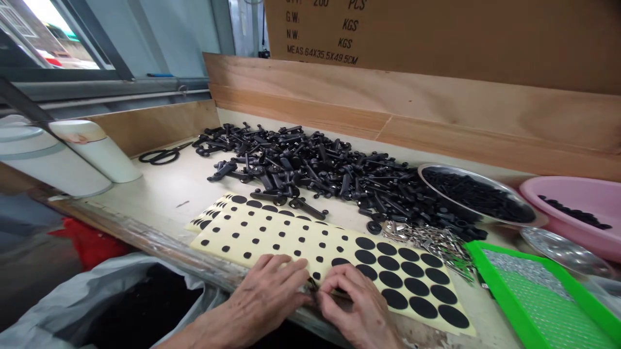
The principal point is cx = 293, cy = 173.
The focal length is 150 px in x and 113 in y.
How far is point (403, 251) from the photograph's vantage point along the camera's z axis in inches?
12.11

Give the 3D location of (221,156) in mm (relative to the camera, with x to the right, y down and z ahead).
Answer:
(-264, -85, 555)

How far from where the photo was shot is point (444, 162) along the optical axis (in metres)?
0.541

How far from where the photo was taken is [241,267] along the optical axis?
0.864ft

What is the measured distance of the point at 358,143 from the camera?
1.842 ft

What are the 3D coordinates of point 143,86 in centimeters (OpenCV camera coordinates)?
(-50.4, -39.0, 50.7)

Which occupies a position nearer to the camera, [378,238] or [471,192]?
[378,238]

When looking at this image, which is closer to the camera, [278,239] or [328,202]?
[278,239]

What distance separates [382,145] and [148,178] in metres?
0.752

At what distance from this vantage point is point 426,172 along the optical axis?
522mm

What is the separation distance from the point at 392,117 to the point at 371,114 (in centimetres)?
6.1

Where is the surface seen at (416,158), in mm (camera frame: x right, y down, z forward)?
(446, -75, 551)

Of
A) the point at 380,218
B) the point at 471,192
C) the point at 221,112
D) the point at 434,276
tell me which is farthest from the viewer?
the point at 221,112

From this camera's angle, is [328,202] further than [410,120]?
No

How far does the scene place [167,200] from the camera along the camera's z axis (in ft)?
1.212

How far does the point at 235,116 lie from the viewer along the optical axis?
0.676 meters

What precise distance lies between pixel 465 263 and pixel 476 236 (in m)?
0.103

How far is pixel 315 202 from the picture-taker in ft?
1.328

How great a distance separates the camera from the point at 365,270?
273 millimetres

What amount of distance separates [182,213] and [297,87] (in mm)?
599

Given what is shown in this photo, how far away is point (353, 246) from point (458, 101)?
1.791 feet

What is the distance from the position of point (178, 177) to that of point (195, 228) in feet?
0.747

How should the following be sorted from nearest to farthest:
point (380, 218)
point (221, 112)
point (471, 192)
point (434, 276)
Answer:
point (434, 276)
point (380, 218)
point (471, 192)
point (221, 112)
